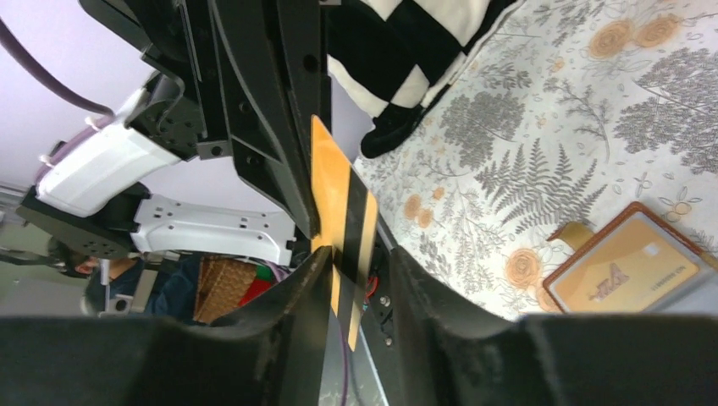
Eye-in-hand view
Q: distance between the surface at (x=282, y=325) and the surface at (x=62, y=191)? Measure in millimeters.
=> Looks like 417 mm.
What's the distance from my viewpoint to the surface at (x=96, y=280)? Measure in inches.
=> It's about 26.1 in away.
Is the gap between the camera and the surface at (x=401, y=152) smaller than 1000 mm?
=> Yes.
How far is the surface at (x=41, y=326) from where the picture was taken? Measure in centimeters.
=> The camera is 3.3 cm from the surface at (x=41, y=326).
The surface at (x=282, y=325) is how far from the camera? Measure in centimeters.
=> Approximately 7.0 cm.
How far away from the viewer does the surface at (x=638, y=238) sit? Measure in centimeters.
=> 27.1 cm or so.
